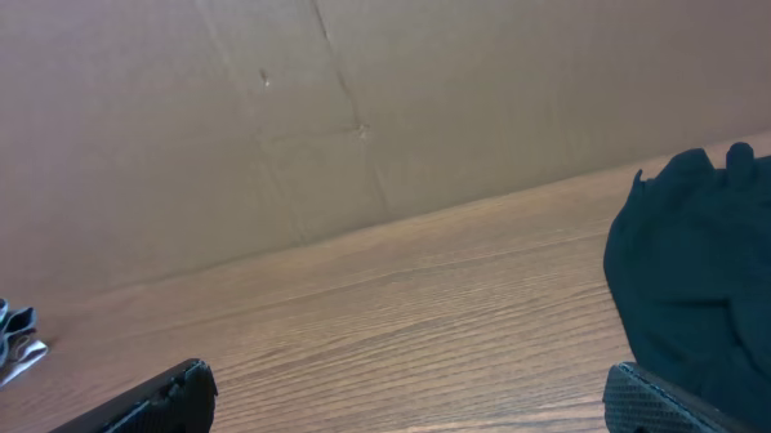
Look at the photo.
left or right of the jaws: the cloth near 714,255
Should be right.
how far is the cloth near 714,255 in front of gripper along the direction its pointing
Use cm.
Estimated 25.0 centimetres.
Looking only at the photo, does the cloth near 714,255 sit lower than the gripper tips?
No.
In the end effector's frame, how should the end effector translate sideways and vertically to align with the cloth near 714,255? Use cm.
Shift 26.5 centimetres right and 9.9 centimetres down.
